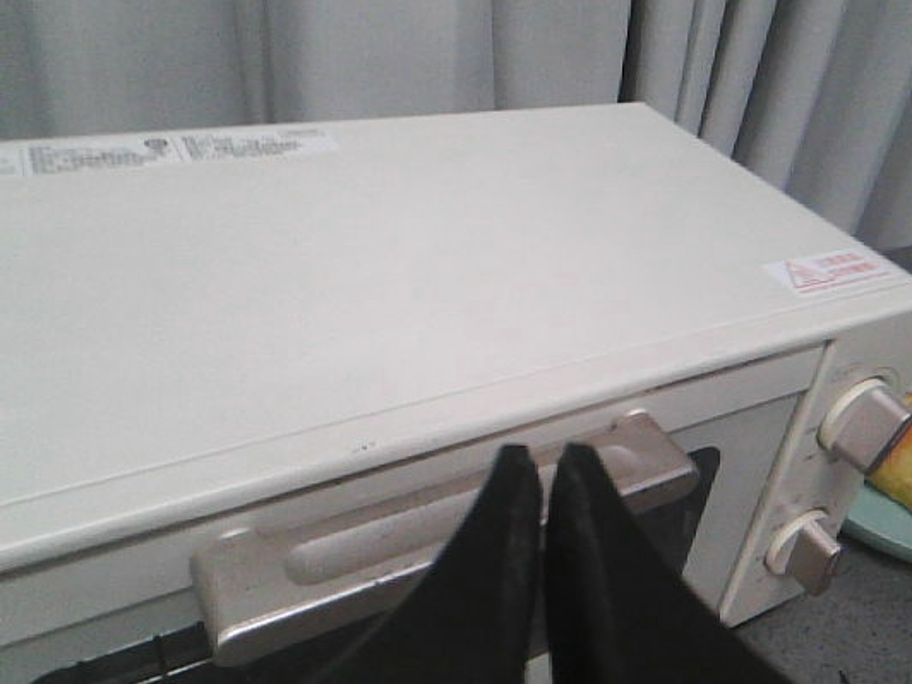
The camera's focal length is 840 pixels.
Operator: Is the gripper's horizontal pixel coordinate larger or smaller than the oven located at (280, 335)'s, when x is measured from the left edge of the camera image?
Robot: larger
Operator: Taking the gripper as zero, is the oven located at (280, 335)'s sideways error toward the camera's left or right?
Robot: left
